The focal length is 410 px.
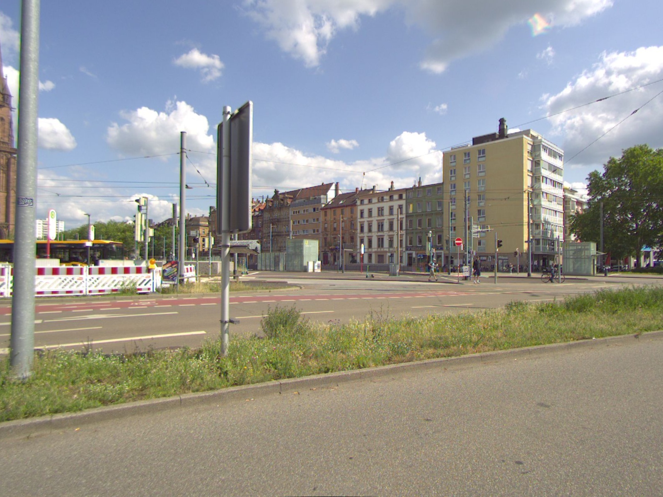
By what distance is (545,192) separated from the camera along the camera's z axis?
245 ft

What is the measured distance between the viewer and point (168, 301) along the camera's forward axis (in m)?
12.7

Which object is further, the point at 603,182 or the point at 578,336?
the point at 603,182

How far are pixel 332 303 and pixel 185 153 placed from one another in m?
11.6

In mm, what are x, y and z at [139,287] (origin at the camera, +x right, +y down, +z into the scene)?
(-7065, 1366, 14990)

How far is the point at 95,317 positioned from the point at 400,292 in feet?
39.8

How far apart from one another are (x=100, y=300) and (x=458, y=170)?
7515 centimetres

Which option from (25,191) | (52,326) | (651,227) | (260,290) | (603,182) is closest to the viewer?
(25,191)

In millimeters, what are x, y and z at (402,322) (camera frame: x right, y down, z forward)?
(1524, 1508, 8688)

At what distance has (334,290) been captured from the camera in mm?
18026

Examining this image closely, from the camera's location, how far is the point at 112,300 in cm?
1256

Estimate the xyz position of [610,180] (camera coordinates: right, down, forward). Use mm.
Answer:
(45664, -10668, 66815)

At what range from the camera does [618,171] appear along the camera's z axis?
217 feet

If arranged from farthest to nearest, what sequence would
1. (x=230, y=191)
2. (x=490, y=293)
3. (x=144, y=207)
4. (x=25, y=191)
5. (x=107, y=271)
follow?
1. (x=144, y=207)
2. (x=490, y=293)
3. (x=107, y=271)
4. (x=230, y=191)
5. (x=25, y=191)

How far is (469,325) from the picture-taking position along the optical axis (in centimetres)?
808

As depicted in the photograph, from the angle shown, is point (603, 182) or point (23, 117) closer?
point (23, 117)

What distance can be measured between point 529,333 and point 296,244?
47913 mm

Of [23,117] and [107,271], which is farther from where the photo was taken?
[107,271]

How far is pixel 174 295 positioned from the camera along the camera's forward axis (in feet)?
47.8

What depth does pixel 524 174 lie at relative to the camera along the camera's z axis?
71544 mm

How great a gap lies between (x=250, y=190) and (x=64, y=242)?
34870mm

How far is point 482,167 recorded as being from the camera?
7539cm

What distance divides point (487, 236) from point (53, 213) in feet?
227
